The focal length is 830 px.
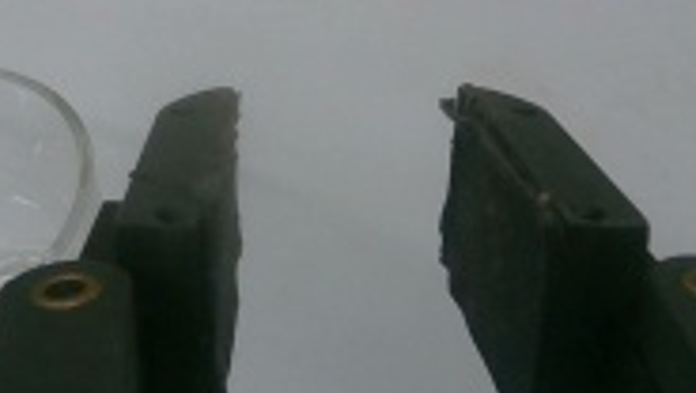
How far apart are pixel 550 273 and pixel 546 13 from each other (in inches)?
10.67

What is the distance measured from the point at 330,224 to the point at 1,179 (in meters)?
0.10

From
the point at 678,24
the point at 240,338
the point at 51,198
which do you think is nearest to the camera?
the point at 51,198

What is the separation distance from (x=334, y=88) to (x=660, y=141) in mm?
113

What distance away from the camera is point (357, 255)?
0.855ft

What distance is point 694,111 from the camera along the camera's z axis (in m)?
0.30

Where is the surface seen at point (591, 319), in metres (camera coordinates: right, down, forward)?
(0.022, 0.011, 0.078)

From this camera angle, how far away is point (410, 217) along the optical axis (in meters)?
0.27

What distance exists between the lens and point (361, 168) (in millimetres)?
280

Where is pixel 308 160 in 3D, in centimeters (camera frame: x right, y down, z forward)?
(-1.4, -1.3, 28.0)

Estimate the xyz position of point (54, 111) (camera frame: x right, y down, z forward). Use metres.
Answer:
(-0.066, -0.019, 0.180)

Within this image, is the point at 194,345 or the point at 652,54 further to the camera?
the point at 652,54

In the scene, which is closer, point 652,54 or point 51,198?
point 51,198

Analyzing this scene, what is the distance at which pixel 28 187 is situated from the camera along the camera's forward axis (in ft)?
0.67

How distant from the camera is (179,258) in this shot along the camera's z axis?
74 mm

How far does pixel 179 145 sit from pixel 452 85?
8.86 inches

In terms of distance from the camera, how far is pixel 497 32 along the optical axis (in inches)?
12.62

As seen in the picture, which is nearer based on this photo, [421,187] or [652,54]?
[421,187]

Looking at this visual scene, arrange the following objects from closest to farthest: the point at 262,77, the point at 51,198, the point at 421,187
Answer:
the point at 51,198
the point at 421,187
the point at 262,77

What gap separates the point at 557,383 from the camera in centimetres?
8.1

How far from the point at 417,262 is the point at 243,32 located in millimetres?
119

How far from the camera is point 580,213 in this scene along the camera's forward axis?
0.248 feet

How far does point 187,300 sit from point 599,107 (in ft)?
0.82
